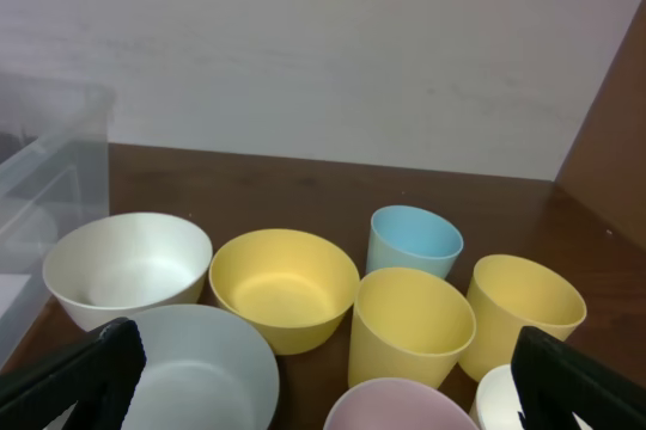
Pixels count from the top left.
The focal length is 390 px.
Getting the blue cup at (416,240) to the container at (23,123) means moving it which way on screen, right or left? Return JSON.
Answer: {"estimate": "left"}
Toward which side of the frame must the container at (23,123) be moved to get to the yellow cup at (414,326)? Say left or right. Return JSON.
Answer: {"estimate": "right"}
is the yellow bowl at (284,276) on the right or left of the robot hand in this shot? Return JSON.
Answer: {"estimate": "left"}
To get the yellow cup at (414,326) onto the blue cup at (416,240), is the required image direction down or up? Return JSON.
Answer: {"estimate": "up"}
